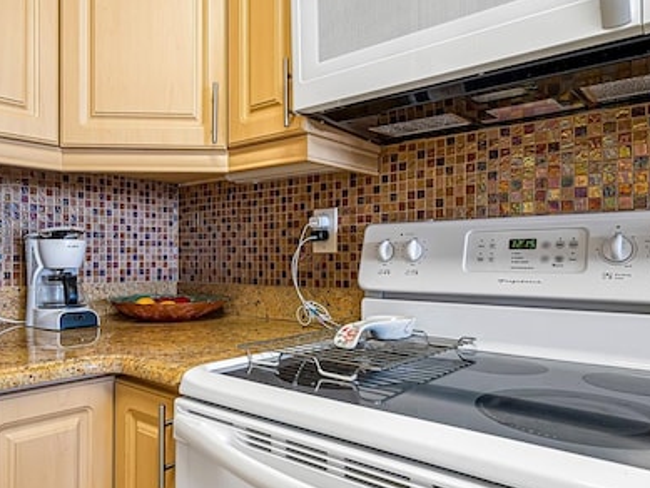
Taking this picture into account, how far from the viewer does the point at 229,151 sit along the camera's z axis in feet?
4.54

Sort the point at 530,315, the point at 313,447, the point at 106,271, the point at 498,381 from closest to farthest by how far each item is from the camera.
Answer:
the point at 313,447 → the point at 498,381 → the point at 530,315 → the point at 106,271

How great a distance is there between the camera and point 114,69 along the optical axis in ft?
4.43

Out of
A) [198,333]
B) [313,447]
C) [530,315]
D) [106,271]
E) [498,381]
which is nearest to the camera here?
[313,447]

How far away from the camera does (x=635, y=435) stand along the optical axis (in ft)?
2.05

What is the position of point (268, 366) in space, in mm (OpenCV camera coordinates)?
(-99, 212, 928)

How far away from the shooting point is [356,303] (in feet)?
4.67

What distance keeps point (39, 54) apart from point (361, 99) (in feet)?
2.58

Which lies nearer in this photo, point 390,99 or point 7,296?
point 390,99

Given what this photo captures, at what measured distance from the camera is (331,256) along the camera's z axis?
4.94 feet

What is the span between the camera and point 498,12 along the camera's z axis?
0.92 metres

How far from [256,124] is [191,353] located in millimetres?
570

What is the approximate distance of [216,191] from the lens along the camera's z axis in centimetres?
178

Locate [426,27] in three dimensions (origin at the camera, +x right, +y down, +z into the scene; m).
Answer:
(0.17, -0.37, 1.00)

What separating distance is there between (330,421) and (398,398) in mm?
127

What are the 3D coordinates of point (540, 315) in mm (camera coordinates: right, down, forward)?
(411, 139, 1082)

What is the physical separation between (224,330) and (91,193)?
66cm

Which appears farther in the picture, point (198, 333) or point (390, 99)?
point (198, 333)

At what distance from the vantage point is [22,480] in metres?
0.89

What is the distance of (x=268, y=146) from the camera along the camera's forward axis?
51.4 inches

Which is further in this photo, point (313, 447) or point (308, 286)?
point (308, 286)

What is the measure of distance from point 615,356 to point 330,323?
673mm

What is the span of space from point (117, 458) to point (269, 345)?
365 mm
